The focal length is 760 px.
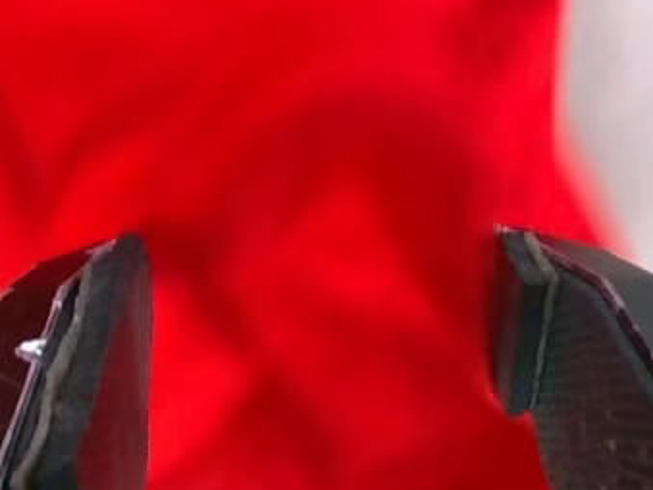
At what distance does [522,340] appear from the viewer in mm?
92

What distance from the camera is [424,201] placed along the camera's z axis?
0.11 meters

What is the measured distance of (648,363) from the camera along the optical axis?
7.2cm

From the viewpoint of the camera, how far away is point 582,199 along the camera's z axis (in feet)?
0.39

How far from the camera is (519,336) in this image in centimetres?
9.1

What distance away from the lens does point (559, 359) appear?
8.8cm

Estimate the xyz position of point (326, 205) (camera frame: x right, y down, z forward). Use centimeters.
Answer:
(0.0, -0.5, 10.3)

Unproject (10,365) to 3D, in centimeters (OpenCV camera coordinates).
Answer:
(-2.8, 1.1, 6.6)

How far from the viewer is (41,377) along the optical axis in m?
0.07

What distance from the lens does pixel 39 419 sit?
0.204 ft

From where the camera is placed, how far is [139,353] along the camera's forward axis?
0.280ft

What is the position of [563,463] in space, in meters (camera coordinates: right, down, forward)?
(0.026, 0.024, 0.090)

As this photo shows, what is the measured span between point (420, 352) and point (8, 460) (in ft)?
0.20
